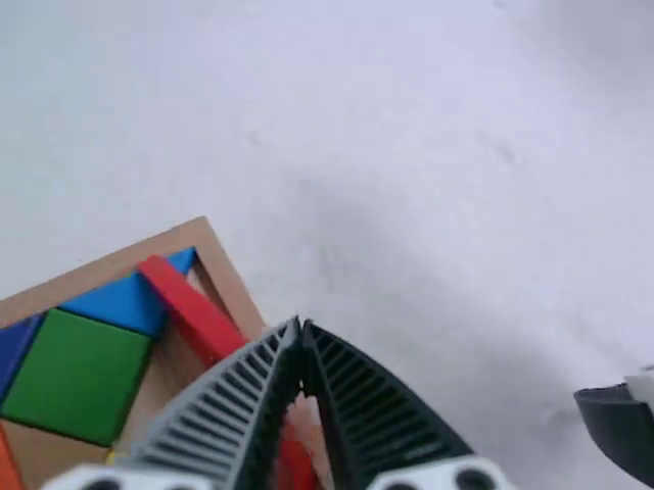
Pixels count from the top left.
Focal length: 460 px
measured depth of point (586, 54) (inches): 9.8
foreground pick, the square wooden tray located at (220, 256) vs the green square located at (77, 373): green square
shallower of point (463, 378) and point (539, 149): point (463, 378)
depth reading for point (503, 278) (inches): 7.6
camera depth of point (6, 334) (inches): 5.8
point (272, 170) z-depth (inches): 7.7
